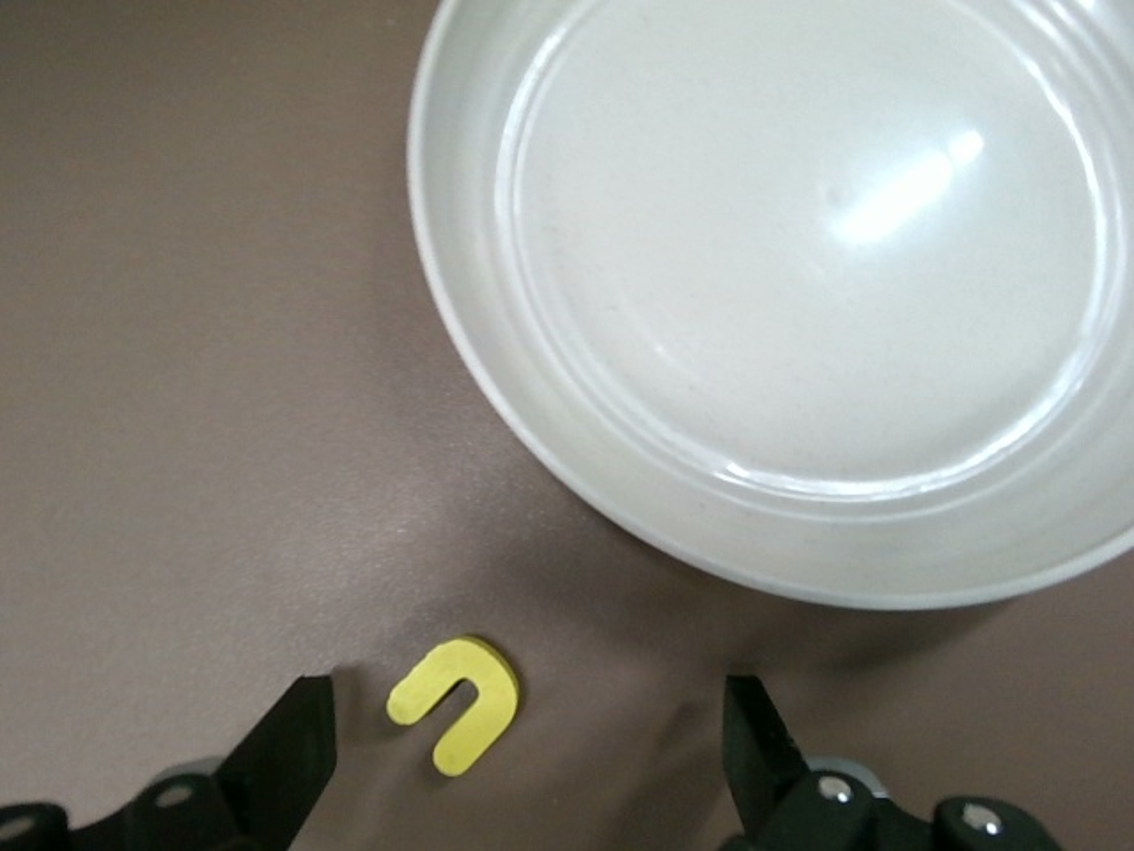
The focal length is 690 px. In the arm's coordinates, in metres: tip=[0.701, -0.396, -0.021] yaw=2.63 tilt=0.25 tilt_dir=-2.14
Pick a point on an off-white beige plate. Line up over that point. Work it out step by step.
Off-white beige plate: pixel (782, 302)
Spot straight below the gripper: (529, 692)
Error right in the image ≈ 0.064 m
Error up in the image ≈ 0.093 m
Image right, in the arm's axes = (cos(yaw), sin(yaw)) = (cos(2.63), sin(2.63)) = (-0.872, 0.490)
Image up, in the arm's axes = (-sin(yaw), cos(yaw)) = (-0.490, -0.872)
Move = error right * image right + error up * image up = 0.064 * (-0.872, 0.490) + 0.093 * (-0.490, -0.872) = (-0.101, -0.050) m
Target = tip + move = (0.701, -0.396) + (-0.101, -0.050) = (0.600, -0.446) m
Distance to move = sqrt((-0.101)^2 + (-0.050)^2) = 0.113 m
Lined up to begin with (within 0.02 m)? 0.113 >= 0.02, so no
